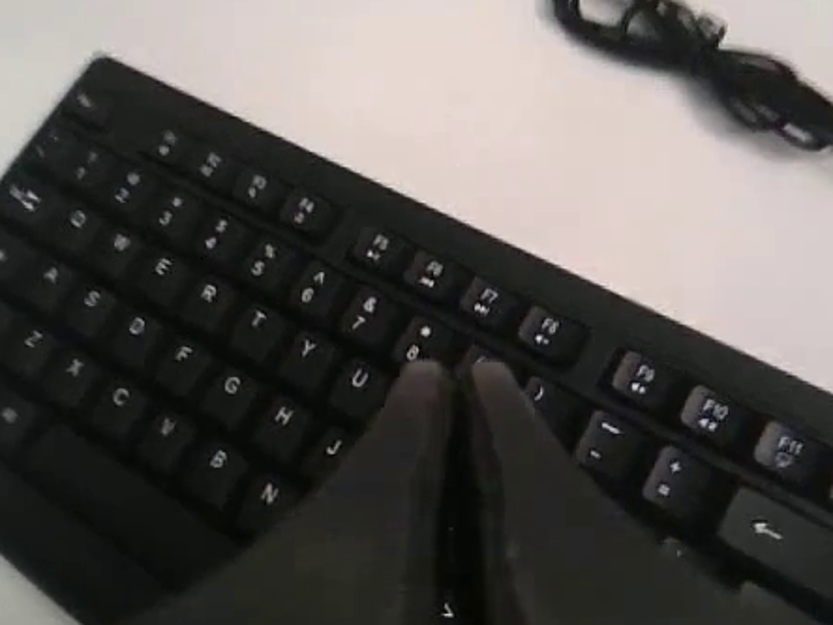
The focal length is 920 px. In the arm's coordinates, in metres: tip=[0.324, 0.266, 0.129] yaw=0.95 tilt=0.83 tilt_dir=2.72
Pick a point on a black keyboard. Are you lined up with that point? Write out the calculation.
Black keyboard: at (179, 308)
Spot straight below the gripper: (550, 582)
Error right in the picture ~ -0.107 m
Error up in the picture ~ 0.076 m
Picture right, in the arm's axes = (cos(yaw), sin(yaw)) = (cos(0.95), sin(0.95)) = (0.582, 0.813)
Picture up, in the arm's axes = (-sin(yaw), cos(yaw)) = (-0.813, 0.582)
Move = error right * picture right + error up * picture up = -0.107 * (0.582, 0.813) + 0.076 * (-0.813, 0.582) = (-0.124, -0.043) m
New position = tip + move = (0.324, 0.266) + (-0.124, -0.043) = (0.200, 0.223) m
Distance to move = sqrt((-0.124)**2 + (-0.043)**2) = 0.131 m
Lined up (within 0.02 m)? 0.131 >= 0.02, so no
